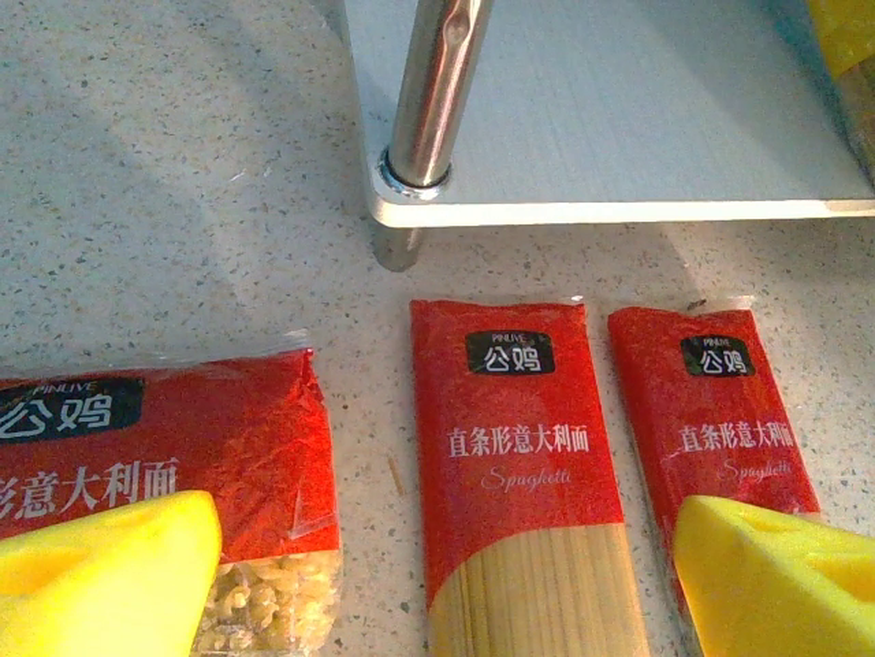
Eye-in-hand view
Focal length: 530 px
To close the gap between the silver shelf leg @ <447, 26> and the red spaghetti pack @ <712, 430> by moving only the red spaghetti pack @ <712, 430>, which way should the arm slide it in the image, right or left?
1. left
2. right
1. left
Would the red spaghetti pack @ <712, 430> lead if the silver shelf leg @ <447, 26> and the red spaghetti pack @ <712, 430> got reeled in toward the camera together?
1. no
2. yes
1. no
If the frame were rotated by two half-turns, where would the silver shelf leg @ <447, 26> sit relative to the red spaghetti pack @ <712, 430>, left or right?
1. right
2. left
2. left
